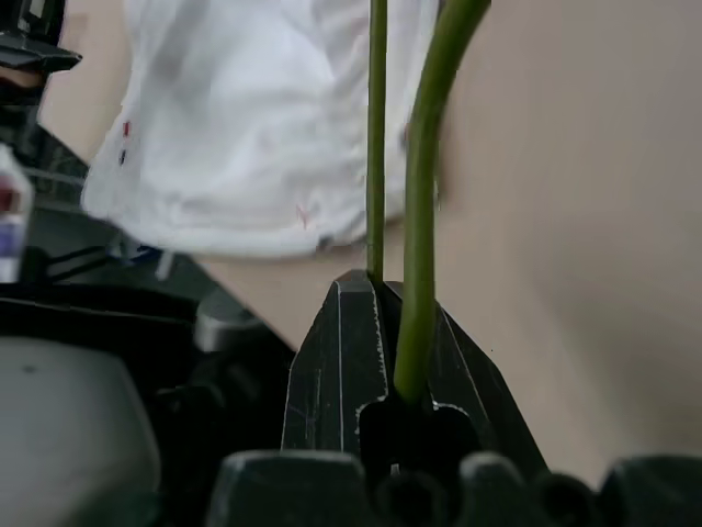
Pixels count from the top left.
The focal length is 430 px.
If you stretched a string from pixel (373,256) straight to pixel (158,136), how long would it be (centimeters)?
Answer:
32.2 centimetres.
From where this photo was taken, how far away is pixel (270,260) (centimeters)?
Answer:
24.9 centimetres.
Which one is deeper in the image, pixel (545,336) or pixel (148,172)?
Answer:
Pixel (148,172).
Pixel (148,172) from pixel (545,336), distance (centimeters)?
Answer:
32.6 centimetres.
Say how far pixel (257,301) is from pixel (208,45). I need it in centimeters.
Answer:
19.8 centimetres.
Looking at this photo, what's the depth of pixel (158,136) (centimeters)?
Answer:
35.3 centimetres.
